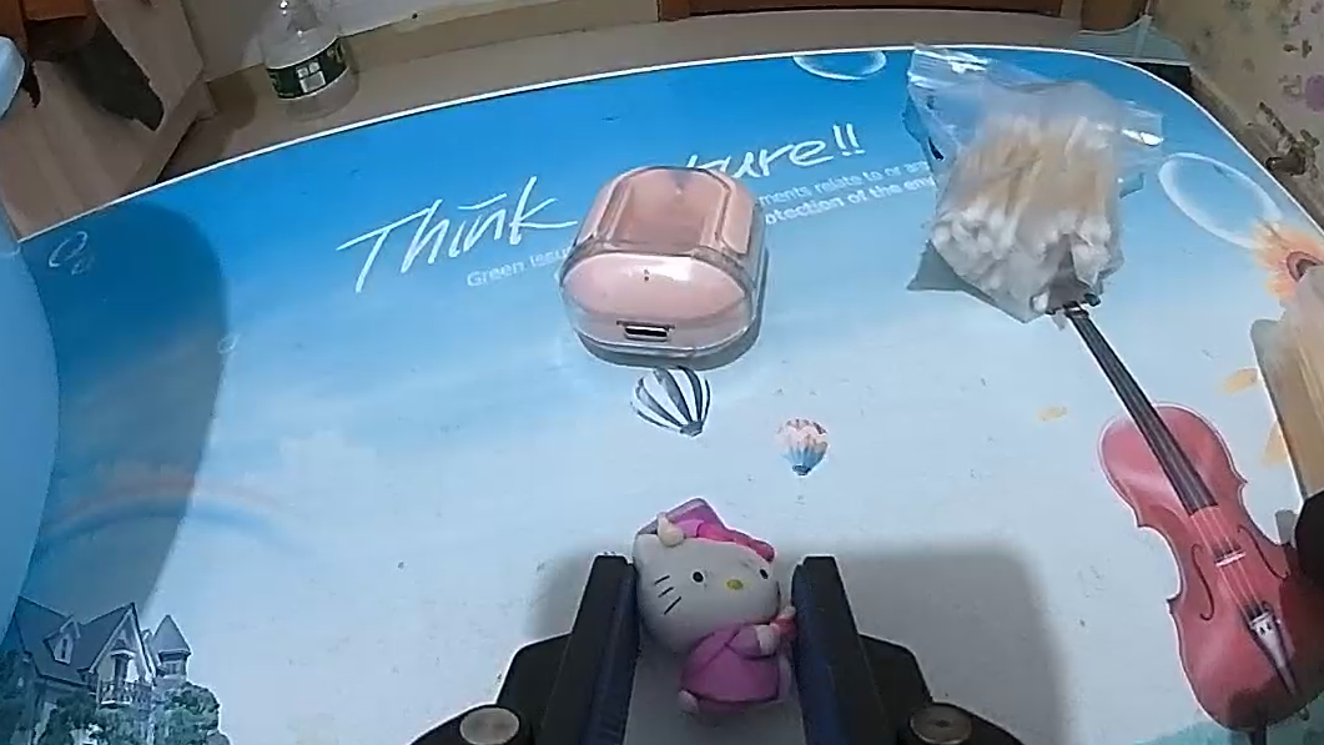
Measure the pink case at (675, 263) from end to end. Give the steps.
Real size ≈ 4.2 cm
Endpoints: (564, 263), (764, 263)
Size in the image = 764 - 564 = 200 px
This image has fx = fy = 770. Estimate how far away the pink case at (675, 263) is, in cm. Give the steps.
Depth = focal length * real size / size in the image = 770 * 4.2 / 200 = 16.2 cm
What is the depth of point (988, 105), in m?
0.203
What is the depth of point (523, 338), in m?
0.176
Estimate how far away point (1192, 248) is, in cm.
19.6
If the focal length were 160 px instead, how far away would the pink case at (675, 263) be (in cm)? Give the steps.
Depth = focal length * real size / size in the image = 160 * 4.2 / 200 = 3.4 cm
